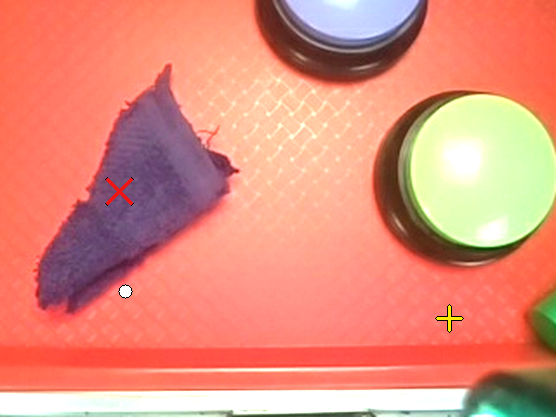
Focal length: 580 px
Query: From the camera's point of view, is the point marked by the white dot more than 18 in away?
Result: No
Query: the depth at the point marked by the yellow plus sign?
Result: It's 11.5 in away.
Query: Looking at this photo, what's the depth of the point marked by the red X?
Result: 11.2 in from the camera.
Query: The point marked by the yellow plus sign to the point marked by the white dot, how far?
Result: The distance is about 6.5 in.
